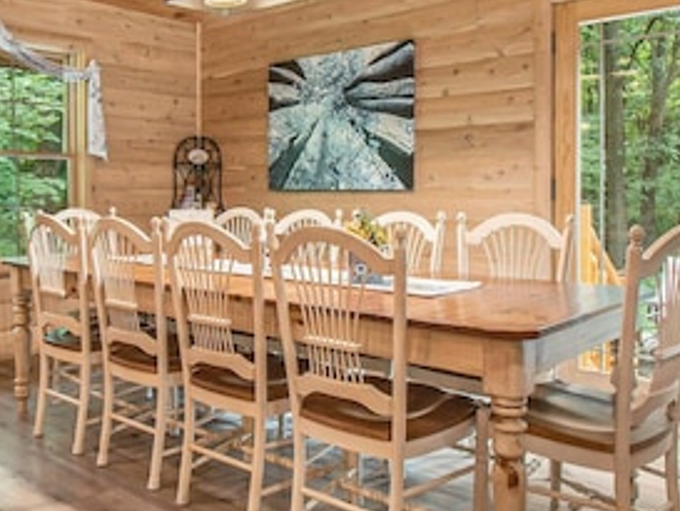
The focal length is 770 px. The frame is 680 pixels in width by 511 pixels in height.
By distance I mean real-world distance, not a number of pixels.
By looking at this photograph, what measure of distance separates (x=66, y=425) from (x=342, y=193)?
93.4 inches

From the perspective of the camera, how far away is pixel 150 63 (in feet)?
19.0

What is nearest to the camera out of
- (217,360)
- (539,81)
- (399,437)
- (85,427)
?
(399,437)

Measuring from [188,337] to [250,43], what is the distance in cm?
353

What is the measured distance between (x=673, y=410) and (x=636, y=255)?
2.10 feet

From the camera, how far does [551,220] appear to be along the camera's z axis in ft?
14.1

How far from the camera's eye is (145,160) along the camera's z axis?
5.83 metres

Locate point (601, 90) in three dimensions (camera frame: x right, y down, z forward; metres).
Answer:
(1.38, -0.88, 4.16)

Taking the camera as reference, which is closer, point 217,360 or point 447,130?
point 217,360

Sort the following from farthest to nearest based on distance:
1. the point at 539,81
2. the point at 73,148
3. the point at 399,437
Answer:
the point at 73,148 → the point at 539,81 → the point at 399,437

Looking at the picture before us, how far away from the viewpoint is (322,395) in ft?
8.19

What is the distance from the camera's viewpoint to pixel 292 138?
18.0 ft

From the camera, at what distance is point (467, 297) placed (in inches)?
104

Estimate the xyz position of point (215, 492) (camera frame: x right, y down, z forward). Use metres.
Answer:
(-0.48, 0.89, 2.94)

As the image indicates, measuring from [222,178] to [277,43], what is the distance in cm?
115

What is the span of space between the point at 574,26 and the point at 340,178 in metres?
1.78

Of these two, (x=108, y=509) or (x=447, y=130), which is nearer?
(x=108, y=509)

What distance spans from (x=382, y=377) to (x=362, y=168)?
2.75m

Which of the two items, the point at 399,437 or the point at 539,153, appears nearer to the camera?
the point at 399,437

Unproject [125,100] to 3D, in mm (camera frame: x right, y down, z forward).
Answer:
(-1618, -1167, 5651)

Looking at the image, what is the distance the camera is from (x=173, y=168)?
19.8 feet

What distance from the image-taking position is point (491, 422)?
83.7 inches

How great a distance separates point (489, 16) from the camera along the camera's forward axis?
14.6 feet
